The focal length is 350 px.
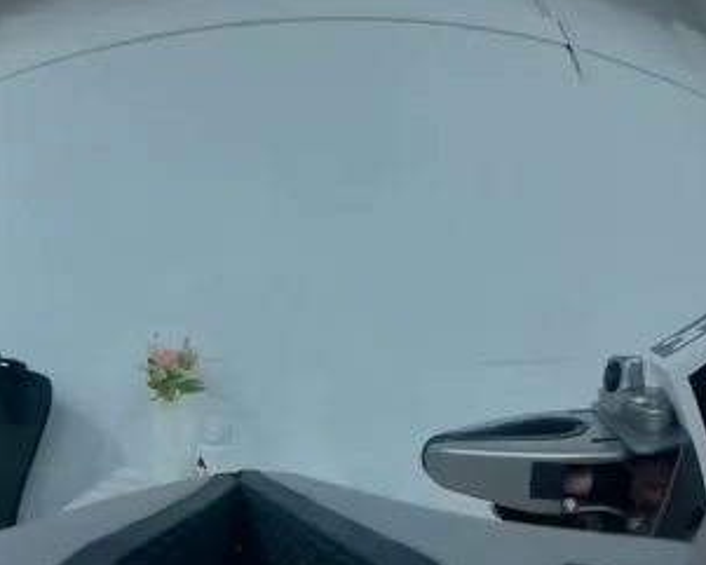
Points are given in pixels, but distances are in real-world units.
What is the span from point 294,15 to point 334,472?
4.799 feet

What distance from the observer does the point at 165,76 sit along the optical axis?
3.329 feet

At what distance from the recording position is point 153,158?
37.56 inches

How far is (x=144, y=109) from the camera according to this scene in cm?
98.3

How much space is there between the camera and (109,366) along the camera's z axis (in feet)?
2.695

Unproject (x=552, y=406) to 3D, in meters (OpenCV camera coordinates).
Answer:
(0.547, 0.315, 0.931)

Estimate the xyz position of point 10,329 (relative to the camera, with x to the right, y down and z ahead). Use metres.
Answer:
(-1.100, 0.147, 0.795)

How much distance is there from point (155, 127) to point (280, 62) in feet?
1.522

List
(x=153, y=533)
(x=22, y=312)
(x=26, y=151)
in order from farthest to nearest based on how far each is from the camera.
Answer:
(x=26, y=151) → (x=22, y=312) → (x=153, y=533)

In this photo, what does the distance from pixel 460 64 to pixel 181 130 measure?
3.093ft

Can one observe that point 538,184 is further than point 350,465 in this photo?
Yes

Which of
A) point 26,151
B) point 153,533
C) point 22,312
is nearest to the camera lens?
point 153,533

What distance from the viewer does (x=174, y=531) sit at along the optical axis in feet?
0.216

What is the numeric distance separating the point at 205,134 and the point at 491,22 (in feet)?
3.725

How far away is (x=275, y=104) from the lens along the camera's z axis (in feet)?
3.383

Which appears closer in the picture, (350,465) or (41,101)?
(350,465)

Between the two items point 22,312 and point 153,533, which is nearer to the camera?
point 153,533

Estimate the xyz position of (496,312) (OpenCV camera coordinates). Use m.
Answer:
(0.380, 0.076, 0.973)

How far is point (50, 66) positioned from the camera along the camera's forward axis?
3.202 feet

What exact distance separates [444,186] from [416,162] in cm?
10.2

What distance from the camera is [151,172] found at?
3.103 ft

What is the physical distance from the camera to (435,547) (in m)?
0.069

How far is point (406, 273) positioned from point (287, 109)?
604 millimetres
